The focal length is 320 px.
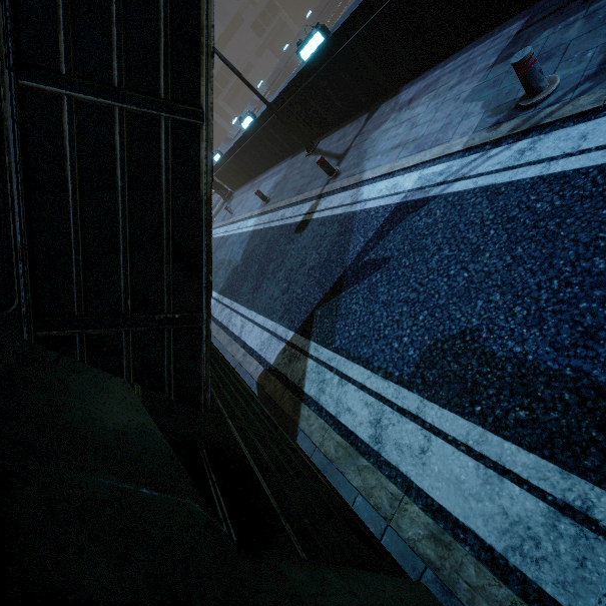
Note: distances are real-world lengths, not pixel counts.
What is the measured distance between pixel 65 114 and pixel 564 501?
10.6 ft

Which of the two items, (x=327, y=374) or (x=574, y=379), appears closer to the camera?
(x=574, y=379)

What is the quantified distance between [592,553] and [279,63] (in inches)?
1977

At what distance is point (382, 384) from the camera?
368 cm

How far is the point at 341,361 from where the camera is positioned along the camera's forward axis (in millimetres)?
4422

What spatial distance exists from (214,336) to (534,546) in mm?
7985

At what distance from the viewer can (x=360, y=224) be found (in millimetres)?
6072

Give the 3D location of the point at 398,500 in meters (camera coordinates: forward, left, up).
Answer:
(2.83, -0.84, -1.75)

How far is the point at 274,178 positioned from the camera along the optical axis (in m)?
14.2

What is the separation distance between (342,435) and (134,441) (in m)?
3.29

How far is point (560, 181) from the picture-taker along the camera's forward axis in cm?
333

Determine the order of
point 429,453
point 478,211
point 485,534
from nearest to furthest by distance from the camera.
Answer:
point 485,534, point 429,453, point 478,211

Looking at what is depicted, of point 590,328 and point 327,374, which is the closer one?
point 590,328

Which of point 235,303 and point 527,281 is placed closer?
point 527,281

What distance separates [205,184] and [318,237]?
20.3 feet

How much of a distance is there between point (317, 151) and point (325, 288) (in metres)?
7.41

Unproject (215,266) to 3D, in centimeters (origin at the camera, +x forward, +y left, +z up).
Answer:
(1380, 376, 154)

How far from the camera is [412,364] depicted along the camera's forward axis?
3512mm

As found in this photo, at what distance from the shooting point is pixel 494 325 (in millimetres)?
3045

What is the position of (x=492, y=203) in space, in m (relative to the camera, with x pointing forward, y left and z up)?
(3.87, -2.27, 1.19)

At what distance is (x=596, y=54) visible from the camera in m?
3.87

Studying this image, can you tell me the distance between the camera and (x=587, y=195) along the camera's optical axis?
3.03 metres

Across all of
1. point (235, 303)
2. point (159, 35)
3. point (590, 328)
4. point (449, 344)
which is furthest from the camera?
point (235, 303)
